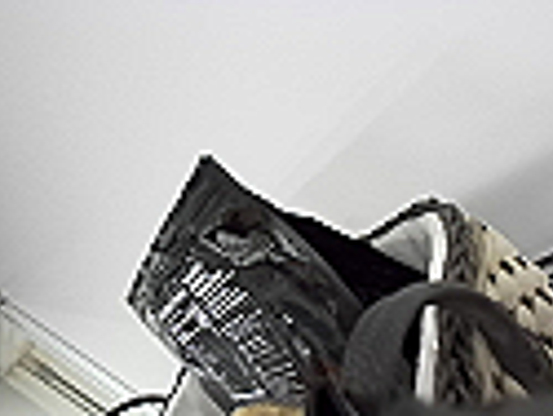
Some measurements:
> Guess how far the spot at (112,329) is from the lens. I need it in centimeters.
Maybe 107.1cm.
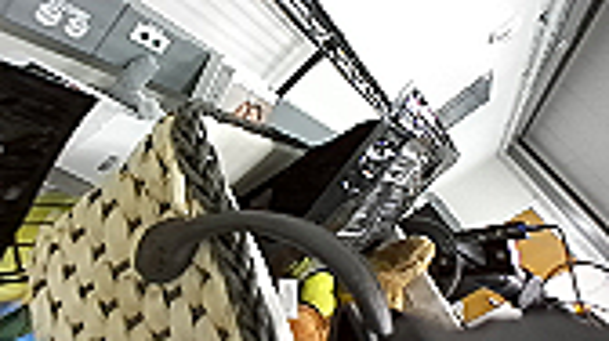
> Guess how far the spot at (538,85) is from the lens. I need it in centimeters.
Maybe 218.2cm.
